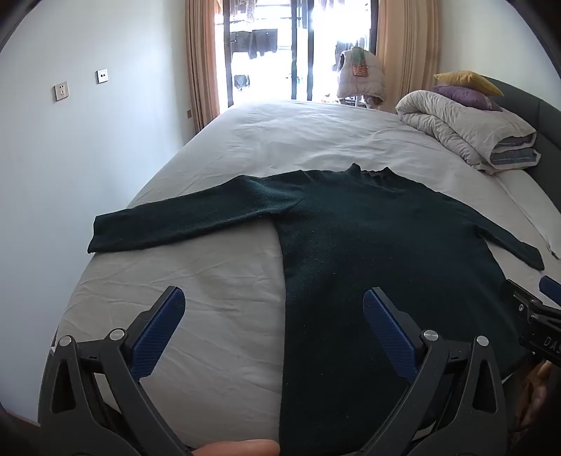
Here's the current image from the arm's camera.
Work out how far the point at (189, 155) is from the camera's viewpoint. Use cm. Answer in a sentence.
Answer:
In this image, the depth of the point at (189, 155) is roughly 62 cm.
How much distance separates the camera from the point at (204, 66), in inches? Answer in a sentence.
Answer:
From the lens, the point at (204, 66) is about 69 in away.
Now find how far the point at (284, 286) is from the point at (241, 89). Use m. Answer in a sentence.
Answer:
The Euclidean distance from the point at (241, 89) to the point at (284, 286) measures 2.70 m.
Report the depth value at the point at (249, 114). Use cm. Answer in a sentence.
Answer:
Seen from the camera, the point at (249, 114) lies at a depth of 104 cm.
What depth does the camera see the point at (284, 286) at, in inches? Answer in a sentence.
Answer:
The depth of the point at (284, 286) is 10 in.
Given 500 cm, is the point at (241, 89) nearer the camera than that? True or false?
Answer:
true
